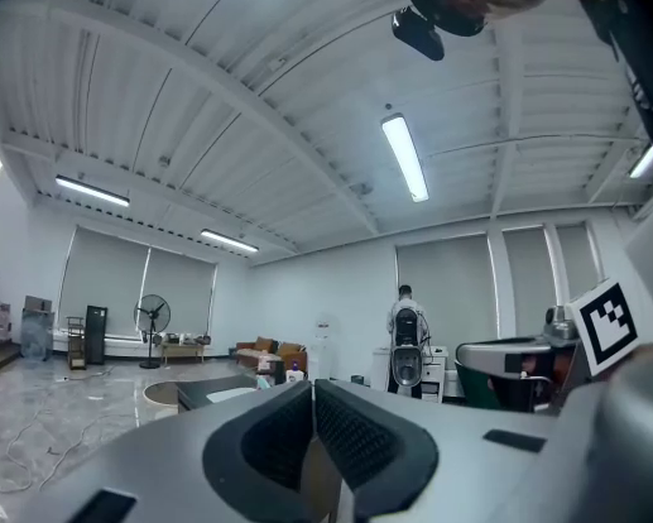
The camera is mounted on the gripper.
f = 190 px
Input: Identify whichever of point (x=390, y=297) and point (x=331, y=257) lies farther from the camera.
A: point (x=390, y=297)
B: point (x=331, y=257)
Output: B
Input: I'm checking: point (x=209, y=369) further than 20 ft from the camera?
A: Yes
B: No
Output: B
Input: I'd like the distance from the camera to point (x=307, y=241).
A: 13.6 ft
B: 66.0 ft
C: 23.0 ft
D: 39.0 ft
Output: A
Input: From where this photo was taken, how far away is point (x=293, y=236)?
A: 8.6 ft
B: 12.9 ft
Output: B
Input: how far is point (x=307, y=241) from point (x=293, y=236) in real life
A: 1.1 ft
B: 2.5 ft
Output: A
